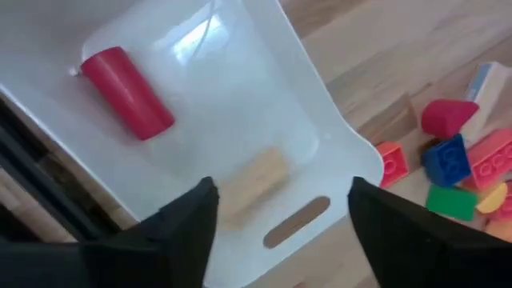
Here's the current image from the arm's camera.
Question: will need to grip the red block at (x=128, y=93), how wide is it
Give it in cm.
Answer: 2.7 cm.

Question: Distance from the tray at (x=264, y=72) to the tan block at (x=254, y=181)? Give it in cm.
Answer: 9.5 cm.

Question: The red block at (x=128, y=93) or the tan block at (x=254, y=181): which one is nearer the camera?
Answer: The red block.

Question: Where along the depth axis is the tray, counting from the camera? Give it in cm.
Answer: 21.2 cm.

